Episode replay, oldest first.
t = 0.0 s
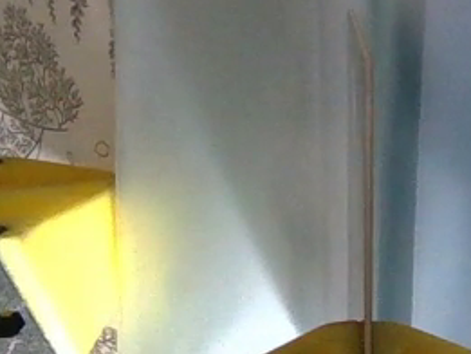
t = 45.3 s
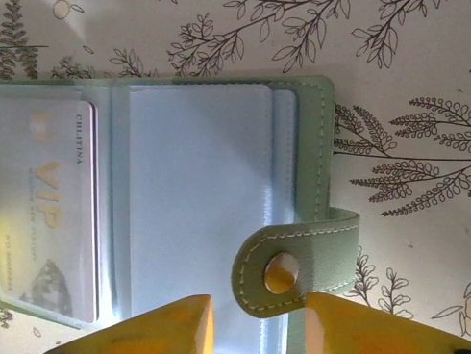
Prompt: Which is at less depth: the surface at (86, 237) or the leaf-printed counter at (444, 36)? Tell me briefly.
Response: It looks like the leaf-printed counter at (444, 36) is nearer.

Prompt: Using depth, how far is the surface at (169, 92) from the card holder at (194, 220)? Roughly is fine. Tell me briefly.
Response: roughly 45 mm

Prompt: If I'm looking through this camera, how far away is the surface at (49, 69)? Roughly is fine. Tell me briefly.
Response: Approximately 159 mm.

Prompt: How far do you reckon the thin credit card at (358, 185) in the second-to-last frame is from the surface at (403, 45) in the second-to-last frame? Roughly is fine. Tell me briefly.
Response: 29 mm or so.

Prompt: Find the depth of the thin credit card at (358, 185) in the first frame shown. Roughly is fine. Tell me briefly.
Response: 126 mm from the camera.

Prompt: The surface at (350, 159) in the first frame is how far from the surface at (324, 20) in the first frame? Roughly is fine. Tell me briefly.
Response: Just about 25 mm.

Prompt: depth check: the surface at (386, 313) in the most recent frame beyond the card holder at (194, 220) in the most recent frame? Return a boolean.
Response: false

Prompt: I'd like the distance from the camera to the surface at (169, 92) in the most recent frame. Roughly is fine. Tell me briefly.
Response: Close to 128 mm.

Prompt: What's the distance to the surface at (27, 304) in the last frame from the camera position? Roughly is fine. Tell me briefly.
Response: Close to 164 mm.

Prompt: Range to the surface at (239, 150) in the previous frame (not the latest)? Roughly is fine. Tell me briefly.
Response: 139 mm.

